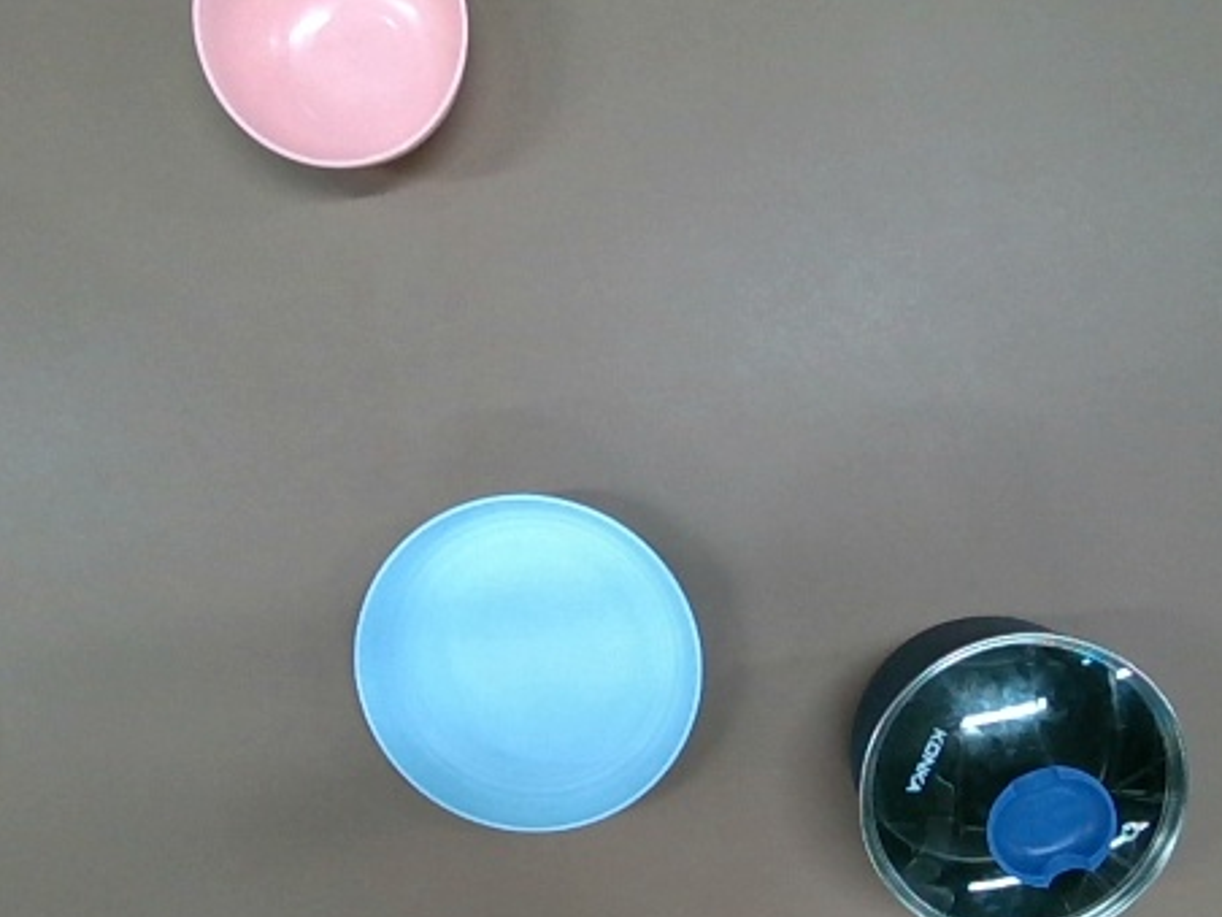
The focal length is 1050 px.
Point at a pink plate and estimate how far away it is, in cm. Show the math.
Location: (331, 55)
Edge pixels: (201, 60), (463, 60)
Size in the image = 463 − 201 = 262 px
Real size ≈ 12.6 cm
Depth = focal length × real size / size in the image = 1050 × 12.6 / 262 = 50.5 cm
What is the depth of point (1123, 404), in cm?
58.7
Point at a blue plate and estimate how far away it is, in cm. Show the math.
Location: (523, 645)
Edge pixels: (407, 542), (650, 785)
Size in the image = √((650 − 407)² + (785 − 542)²) = 344 px
Real size ≈ 19.6 cm
Depth = focal length × real size / size in the image = 1050 × 19.6 / 344 = 59.8 cm
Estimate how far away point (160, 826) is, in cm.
64.1
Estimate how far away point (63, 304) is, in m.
0.589
